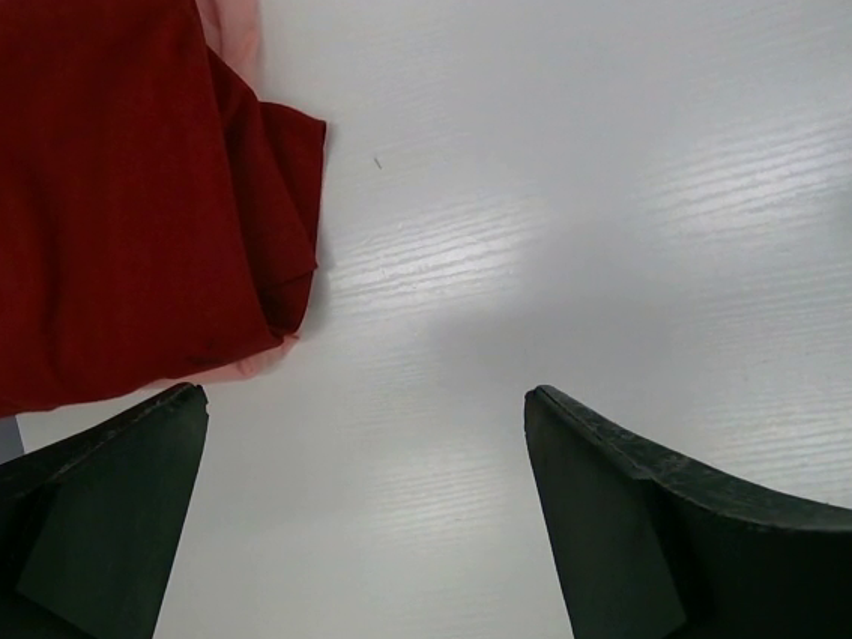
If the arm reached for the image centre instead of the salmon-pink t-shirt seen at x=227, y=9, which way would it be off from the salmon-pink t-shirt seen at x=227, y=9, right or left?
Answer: Right
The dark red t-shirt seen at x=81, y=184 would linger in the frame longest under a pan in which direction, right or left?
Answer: Left
